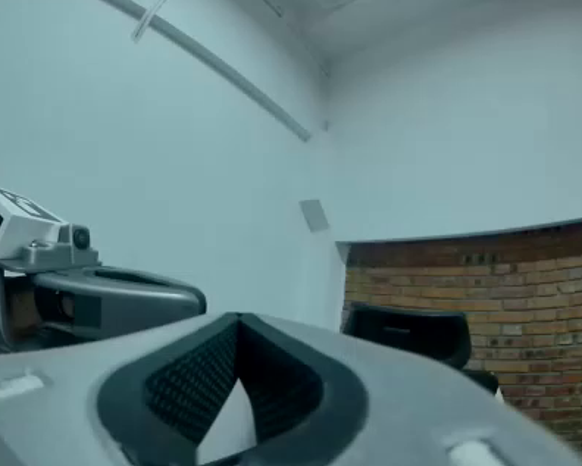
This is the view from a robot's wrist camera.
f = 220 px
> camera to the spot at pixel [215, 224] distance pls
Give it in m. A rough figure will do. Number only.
1.0
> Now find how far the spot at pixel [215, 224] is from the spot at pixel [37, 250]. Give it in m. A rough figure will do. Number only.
1.0
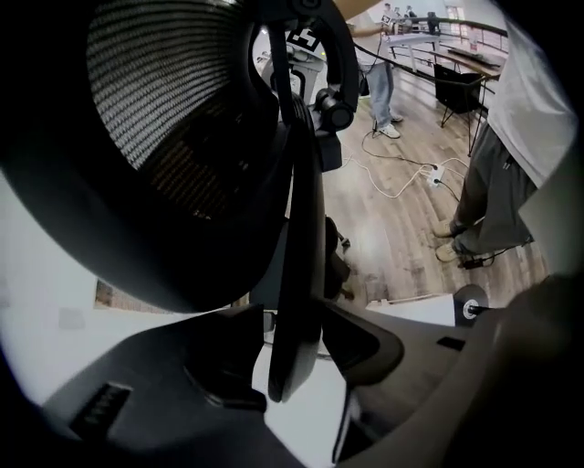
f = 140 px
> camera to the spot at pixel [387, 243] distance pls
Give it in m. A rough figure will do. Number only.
0.9
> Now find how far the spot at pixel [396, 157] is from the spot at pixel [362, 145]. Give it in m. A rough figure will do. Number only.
0.5
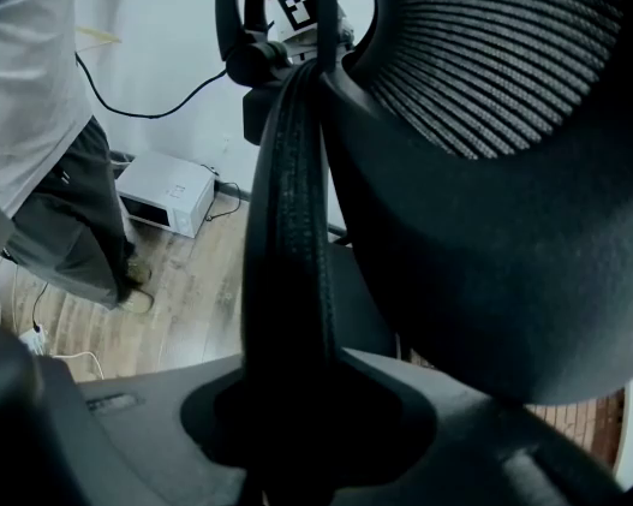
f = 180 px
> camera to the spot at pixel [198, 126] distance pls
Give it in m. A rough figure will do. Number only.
0.7
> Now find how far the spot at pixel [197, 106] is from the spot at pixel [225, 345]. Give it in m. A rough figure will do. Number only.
1.3
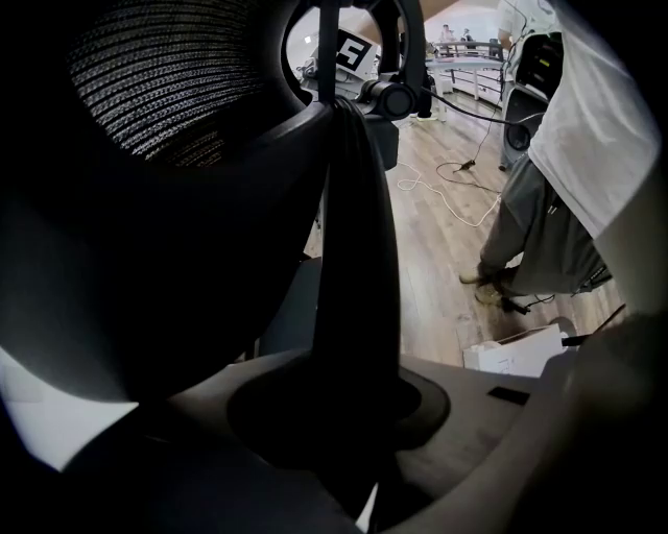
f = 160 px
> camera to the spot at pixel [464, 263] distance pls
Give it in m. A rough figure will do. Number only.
0.9
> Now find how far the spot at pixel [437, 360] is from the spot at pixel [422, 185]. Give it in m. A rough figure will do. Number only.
1.5
